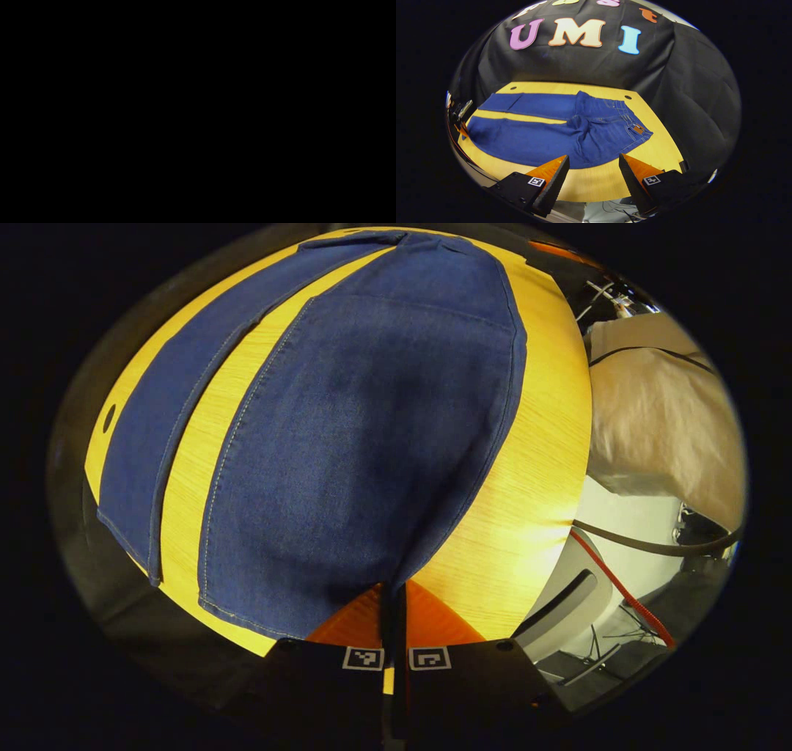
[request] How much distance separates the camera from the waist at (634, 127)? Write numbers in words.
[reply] Thirty-eight centimetres
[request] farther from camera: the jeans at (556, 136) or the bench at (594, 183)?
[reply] The jeans
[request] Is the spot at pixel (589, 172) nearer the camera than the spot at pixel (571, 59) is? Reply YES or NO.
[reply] YES
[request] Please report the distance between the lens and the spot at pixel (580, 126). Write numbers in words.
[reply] Thirty-three centimetres
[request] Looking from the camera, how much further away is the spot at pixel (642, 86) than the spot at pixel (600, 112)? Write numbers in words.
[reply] Forty centimetres
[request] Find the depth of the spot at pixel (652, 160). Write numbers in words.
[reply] Twenty-six centimetres
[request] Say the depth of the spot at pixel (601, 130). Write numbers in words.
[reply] Thirty-five centimetres
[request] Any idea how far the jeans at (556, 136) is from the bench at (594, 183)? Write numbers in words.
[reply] Twenty centimetres
